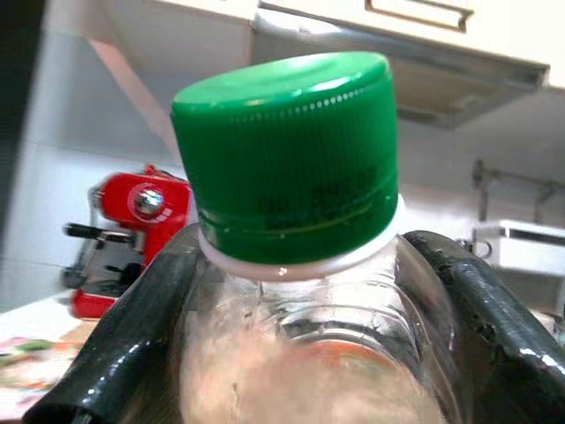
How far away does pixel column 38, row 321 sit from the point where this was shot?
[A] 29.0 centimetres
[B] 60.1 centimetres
B
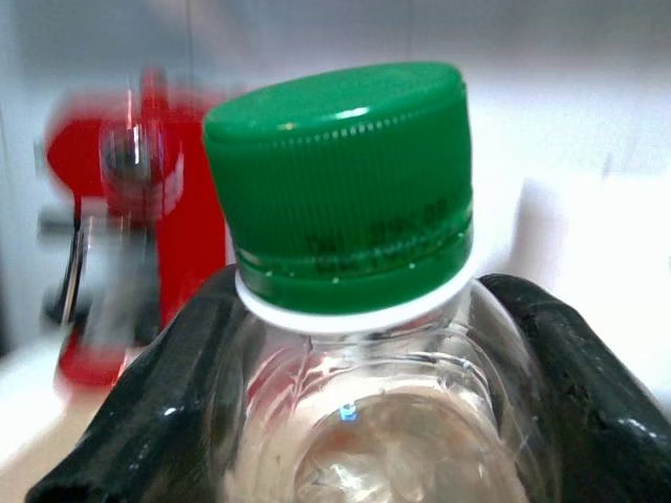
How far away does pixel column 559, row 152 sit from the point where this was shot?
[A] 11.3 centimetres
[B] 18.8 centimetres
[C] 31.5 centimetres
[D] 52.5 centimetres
D
